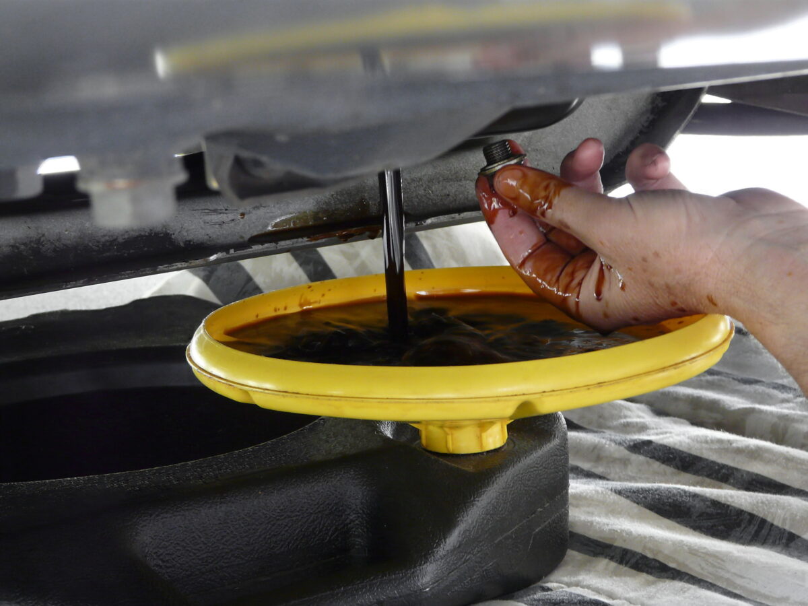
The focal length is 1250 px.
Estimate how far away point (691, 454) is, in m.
0.742
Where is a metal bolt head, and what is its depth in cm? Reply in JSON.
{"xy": [499, 157], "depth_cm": 62.2}
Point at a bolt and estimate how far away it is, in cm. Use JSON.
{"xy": [130, 189], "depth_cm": 36.5}
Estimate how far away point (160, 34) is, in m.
0.353
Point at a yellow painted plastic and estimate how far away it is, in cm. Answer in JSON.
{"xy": [445, 384], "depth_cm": 50.2}
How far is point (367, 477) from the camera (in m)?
0.581
